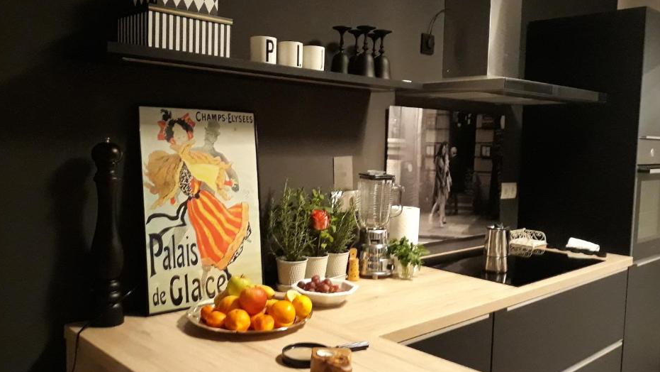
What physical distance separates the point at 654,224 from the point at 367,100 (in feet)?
5.92

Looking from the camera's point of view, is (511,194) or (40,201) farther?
(511,194)

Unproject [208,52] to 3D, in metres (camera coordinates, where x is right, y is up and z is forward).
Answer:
(-0.34, 0.38, 1.66)

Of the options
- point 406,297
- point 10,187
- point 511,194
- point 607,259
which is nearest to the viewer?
point 10,187

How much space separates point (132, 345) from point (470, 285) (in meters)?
1.25

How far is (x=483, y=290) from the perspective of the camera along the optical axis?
2.14 m

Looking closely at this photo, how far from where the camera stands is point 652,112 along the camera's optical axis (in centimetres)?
299

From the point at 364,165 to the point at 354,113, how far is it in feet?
0.75

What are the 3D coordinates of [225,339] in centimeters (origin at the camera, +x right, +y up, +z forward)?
(-28, -41, 156)

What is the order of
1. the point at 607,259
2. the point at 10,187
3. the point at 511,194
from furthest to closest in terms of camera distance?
the point at 511,194, the point at 607,259, the point at 10,187

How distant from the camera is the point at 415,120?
265 centimetres

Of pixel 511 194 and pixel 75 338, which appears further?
pixel 511 194

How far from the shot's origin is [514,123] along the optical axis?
329 centimetres

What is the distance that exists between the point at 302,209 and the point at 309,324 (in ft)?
1.77

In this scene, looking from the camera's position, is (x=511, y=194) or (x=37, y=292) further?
(x=511, y=194)

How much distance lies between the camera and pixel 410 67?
8.65ft

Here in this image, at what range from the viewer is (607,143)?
301 centimetres

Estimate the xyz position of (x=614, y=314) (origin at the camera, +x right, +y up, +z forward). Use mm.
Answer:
(1362, -611, 2782)

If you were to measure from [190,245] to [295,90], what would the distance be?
0.72 m

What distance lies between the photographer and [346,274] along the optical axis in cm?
228

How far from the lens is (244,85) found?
202cm

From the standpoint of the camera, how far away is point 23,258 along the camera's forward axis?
62.0 inches

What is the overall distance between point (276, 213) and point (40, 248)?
0.79 meters
